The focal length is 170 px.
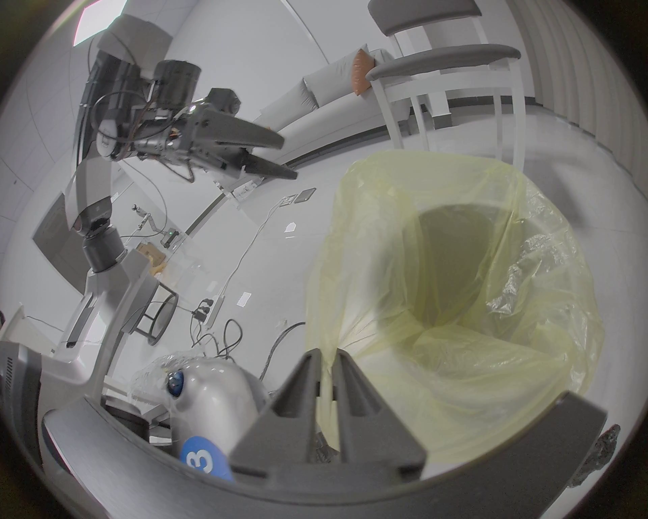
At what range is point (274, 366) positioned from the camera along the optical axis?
43.1 cm

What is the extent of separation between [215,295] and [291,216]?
1.933 feet

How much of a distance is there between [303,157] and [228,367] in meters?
1.97

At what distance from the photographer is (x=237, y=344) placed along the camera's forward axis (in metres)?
0.55

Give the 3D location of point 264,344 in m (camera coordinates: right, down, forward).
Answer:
(-0.186, 0.263, 0.497)

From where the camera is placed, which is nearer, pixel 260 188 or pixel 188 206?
pixel 260 188

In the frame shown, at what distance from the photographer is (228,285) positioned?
2.735 feet

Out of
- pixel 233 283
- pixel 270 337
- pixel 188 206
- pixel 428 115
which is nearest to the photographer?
pixel 270 337

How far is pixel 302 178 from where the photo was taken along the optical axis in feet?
4.51

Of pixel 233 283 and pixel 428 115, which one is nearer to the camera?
pixel 233 283

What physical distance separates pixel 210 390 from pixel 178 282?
1.74m

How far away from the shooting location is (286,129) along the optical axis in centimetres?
137.0

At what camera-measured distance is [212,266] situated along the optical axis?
3.684ft

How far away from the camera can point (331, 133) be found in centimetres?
121.4

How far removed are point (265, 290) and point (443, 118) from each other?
4.991 ft

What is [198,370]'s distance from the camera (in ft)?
0.66

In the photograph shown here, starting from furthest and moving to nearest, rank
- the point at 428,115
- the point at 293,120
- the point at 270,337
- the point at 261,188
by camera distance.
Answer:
the point at 261,188 > the point at 293,120 > the point at 428,115 > the point at 270,337

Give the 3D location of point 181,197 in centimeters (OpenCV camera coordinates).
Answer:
(-284.0, -124.9, 276.3)

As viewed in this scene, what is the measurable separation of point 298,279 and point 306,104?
1.87 metres

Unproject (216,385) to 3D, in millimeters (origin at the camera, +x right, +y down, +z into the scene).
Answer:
(-147, 172, 183)

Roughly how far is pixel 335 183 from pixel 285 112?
1.37 metres

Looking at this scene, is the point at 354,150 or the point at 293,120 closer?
the point at 354,150

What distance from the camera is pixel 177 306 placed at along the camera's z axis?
104.9 centimetres
